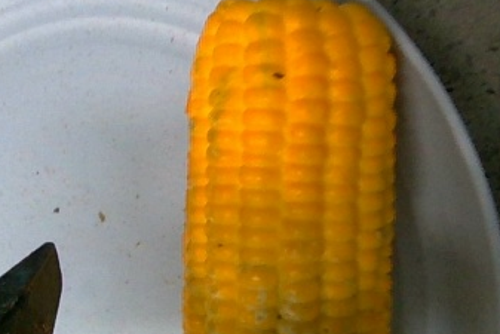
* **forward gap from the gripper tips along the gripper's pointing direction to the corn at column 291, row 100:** 0.028 m
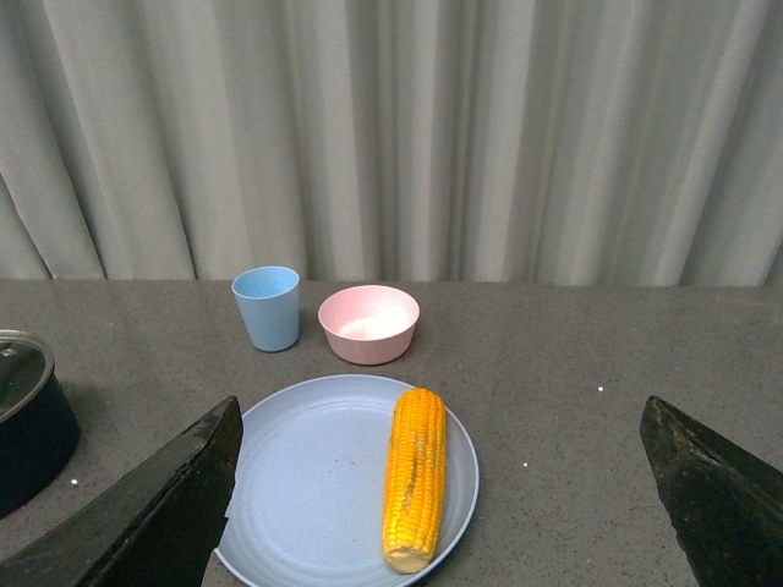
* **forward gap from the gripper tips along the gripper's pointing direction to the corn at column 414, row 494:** 0.164 m
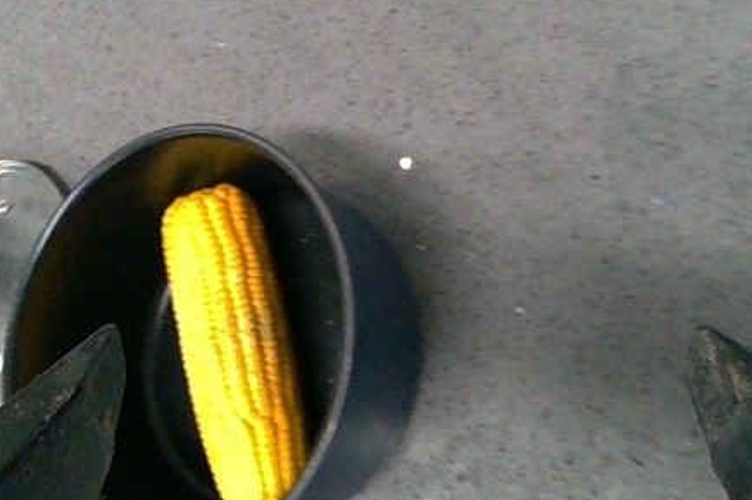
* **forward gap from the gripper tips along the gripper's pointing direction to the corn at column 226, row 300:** 0.164 m
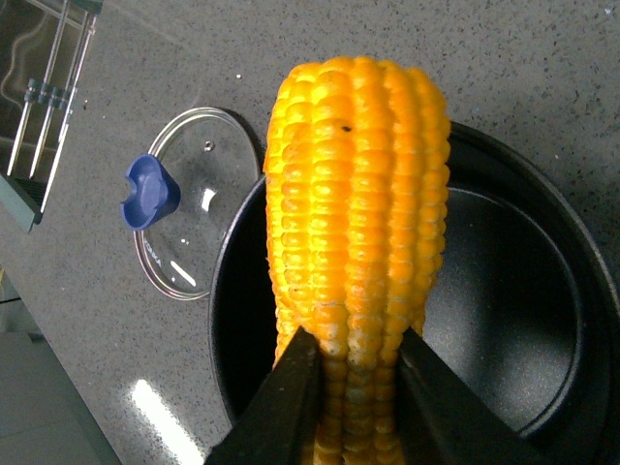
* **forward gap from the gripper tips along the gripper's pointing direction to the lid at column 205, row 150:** 0.234 m
